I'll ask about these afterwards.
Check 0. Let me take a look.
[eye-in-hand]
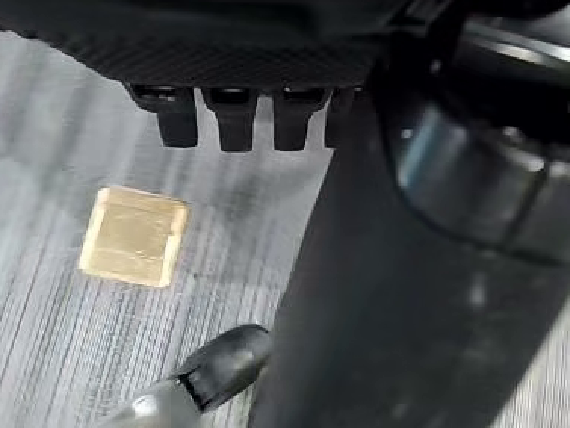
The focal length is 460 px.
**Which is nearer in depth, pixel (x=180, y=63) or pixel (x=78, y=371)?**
pixel (x=180, y=63)

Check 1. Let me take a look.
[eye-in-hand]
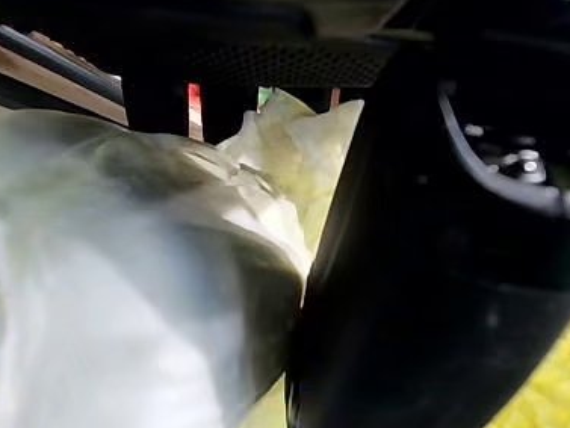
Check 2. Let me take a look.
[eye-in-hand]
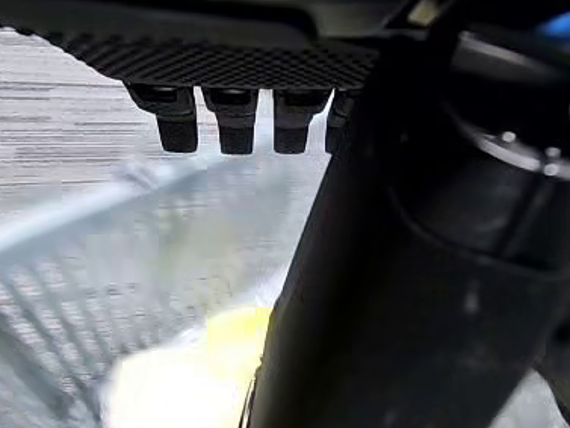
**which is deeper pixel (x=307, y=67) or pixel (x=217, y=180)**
pixel (x=217, y=180)

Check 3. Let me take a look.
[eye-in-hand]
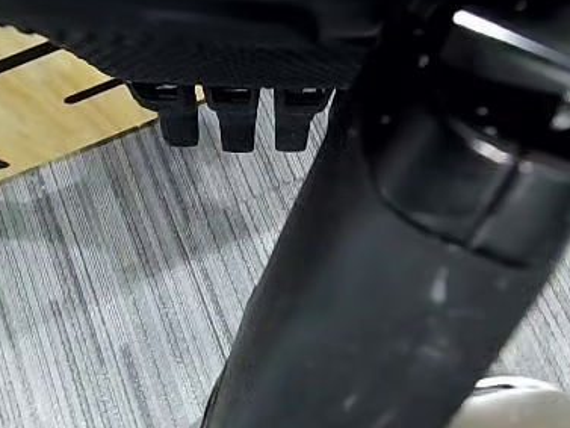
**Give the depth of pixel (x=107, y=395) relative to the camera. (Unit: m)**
0.632

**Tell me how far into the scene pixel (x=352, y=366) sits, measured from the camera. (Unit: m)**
0.059

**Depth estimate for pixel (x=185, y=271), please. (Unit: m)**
0.652

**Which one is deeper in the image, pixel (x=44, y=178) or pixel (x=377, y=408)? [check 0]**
pixel (x=44, y=178)

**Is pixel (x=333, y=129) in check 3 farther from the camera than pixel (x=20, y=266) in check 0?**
No.

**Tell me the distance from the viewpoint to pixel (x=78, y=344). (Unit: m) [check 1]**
0.064

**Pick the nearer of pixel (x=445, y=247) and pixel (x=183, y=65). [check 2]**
pixel (x=445, y=247)

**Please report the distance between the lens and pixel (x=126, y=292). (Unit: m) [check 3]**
0.652

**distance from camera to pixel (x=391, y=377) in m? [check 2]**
0.061

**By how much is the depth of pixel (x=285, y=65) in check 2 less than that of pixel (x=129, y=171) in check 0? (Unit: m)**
0.534

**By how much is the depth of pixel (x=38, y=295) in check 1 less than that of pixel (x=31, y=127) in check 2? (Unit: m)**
0.764

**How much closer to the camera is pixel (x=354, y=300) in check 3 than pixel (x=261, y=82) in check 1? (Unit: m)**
0.025

